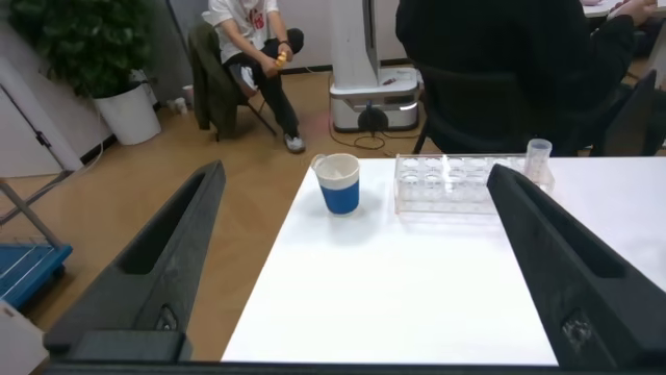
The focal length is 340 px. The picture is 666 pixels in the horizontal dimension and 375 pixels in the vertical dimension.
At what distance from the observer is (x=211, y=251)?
5.275ft

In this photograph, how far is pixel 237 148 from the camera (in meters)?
2.392

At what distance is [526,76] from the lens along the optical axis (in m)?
0.833

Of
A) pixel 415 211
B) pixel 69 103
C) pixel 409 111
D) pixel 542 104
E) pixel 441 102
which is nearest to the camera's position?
pixel 415 211

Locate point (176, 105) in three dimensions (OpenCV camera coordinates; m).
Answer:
(-1.381, -0.739, 3.067)

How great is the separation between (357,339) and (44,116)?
2.854 meters

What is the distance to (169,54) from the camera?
297.3cm

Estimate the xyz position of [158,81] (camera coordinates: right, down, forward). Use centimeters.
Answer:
(-157.5, -97.8, 312.5)

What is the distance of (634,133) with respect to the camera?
3.318 feet

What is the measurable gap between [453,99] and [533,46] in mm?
318

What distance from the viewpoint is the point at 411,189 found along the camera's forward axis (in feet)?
1.902

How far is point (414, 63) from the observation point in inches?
42.16

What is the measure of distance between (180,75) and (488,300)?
3.298 metres

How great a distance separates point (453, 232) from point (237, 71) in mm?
1779

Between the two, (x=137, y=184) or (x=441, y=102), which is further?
(x=137, y=184)

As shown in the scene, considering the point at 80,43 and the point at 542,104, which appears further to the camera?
the point at 80,43

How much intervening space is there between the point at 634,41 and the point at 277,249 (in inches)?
42.29

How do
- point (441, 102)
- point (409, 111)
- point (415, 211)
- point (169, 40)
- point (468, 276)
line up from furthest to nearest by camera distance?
point (169, 40) > point (409, 111) > point (441, 102) > point (415, 211) > point (468, 276)

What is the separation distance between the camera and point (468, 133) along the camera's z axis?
113.9cm

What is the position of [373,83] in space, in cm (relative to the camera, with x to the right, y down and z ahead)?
(29.3, -65.5, 214.6)

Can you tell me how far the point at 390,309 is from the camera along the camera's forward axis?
444 mm

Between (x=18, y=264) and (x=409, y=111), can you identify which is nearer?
(x=18, y=264)

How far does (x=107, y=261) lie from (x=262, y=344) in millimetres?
1600
